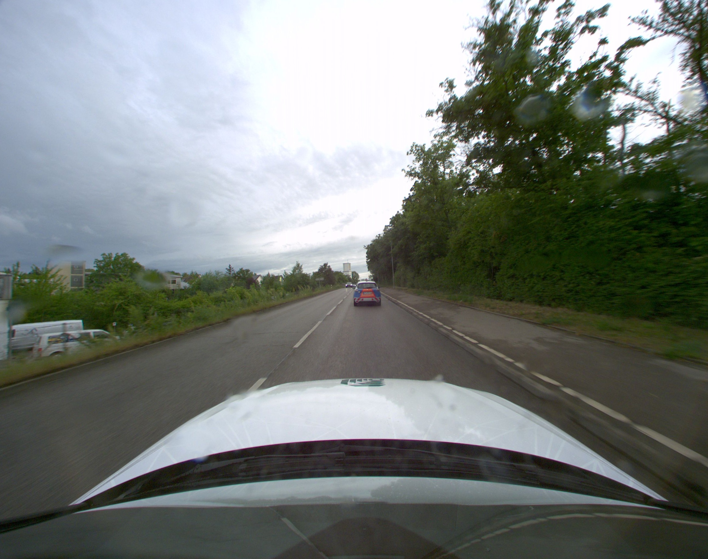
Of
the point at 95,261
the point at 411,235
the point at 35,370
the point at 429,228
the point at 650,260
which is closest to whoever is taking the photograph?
the point at 35,370

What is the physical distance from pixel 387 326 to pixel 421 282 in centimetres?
2042

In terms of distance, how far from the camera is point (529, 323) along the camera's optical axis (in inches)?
283

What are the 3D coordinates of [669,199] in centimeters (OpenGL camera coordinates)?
(797, 199, -681)

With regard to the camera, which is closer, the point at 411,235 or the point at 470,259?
the point at 470,259

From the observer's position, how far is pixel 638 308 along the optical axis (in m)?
6.32

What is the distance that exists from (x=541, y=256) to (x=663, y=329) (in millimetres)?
4957

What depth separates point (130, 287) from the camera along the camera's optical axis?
33366 millimetres

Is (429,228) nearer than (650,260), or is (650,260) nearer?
(650,260)

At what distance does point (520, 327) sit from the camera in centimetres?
676

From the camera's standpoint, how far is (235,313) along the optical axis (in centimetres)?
1163

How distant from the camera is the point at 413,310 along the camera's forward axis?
475 inches

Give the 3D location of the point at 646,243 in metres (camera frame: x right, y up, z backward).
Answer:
(6.89, 0.83, -6.34)

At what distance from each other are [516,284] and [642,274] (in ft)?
16.9

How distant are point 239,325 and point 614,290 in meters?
11.6

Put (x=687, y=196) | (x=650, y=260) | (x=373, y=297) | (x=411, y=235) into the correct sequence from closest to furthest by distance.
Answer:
(x=650, y=260) < (x=687, y=196) < (x=373, y=297) < (x=411, y=235)

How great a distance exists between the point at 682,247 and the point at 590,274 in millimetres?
1815

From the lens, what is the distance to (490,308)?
10.0m

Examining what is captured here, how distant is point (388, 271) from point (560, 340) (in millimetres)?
57487

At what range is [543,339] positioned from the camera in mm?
5470

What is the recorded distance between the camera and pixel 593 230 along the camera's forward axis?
744cm

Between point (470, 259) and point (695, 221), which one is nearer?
point (695, 221)

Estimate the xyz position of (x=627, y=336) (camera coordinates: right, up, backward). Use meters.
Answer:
(5.05, -1.08, -4.98)
